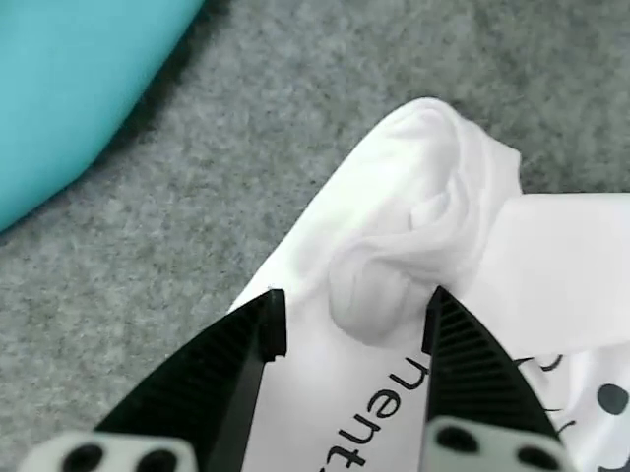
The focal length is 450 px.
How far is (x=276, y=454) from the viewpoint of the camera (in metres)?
0.150

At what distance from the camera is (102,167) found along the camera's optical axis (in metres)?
0.132

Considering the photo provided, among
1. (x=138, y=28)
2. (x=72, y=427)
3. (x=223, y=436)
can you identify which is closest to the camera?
(x=223, y=436)

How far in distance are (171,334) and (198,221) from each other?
4.0cm

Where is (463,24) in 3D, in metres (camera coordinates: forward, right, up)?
(0.133, 0.047, 0.061)

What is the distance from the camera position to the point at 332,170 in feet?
0.457

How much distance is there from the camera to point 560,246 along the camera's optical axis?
0.462ft

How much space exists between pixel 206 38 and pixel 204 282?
0.240 ft

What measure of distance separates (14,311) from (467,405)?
0.439 feet

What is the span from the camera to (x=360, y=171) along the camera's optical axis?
13.3 centimetres

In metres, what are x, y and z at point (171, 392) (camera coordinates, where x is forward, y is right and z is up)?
(0.089, -0.026, -0.032)

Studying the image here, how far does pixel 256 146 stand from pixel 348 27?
43mm

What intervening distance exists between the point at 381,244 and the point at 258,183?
4.2cm

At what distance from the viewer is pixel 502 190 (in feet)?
0.449

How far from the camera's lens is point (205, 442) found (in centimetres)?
7.8

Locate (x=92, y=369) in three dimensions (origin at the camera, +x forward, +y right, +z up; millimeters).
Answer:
(148, -69, -46)

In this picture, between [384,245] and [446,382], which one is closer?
[446,382]

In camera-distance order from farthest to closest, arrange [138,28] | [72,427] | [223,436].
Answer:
[72,427]
[138,28]
[223,436]

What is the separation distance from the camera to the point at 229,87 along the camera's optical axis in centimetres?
13.0

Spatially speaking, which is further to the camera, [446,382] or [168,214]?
[168,214]

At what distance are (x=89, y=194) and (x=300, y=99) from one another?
69mm

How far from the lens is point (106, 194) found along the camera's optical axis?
0.134m

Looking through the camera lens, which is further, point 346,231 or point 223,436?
point 346,231
